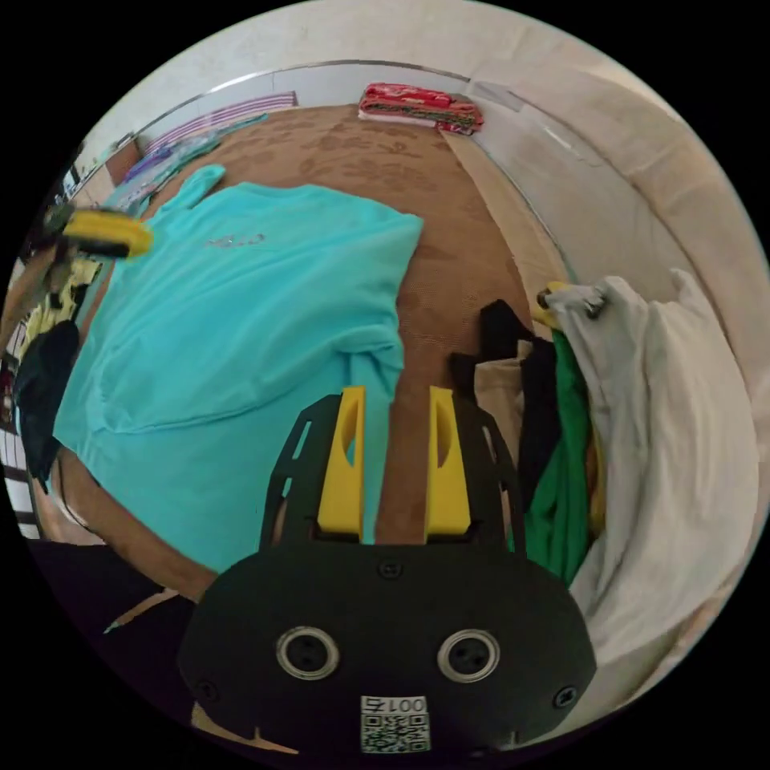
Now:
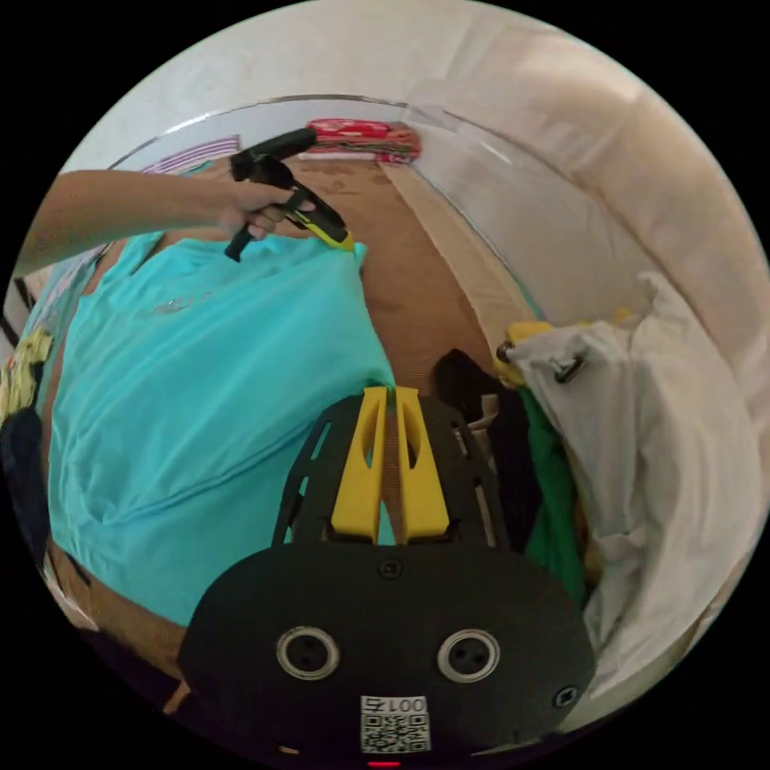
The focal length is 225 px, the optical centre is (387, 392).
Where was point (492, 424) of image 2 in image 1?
[524, 362]
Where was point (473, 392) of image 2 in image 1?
[512, 335]
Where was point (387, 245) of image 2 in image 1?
[445, 205]
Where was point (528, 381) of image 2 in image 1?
[562, 323]
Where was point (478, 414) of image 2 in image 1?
[513, 353]
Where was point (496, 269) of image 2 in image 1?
[545, 244]
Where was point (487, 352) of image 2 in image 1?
[527, 310]
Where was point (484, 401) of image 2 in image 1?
[520, 345]
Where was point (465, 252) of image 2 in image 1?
[518, 223]
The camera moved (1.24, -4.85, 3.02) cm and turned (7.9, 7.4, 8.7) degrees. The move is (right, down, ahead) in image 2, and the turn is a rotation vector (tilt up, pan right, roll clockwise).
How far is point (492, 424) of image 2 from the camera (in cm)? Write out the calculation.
Same point in image 1: (524, 362)
Lens distortion: too large to triangulate
Depth by eye ≈ 19.1 cm
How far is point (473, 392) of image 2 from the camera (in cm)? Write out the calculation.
Same point in image 1: (512, 335)
Lens distortion: too large to triangulate
Depth by eye ≈ 22.9 cm
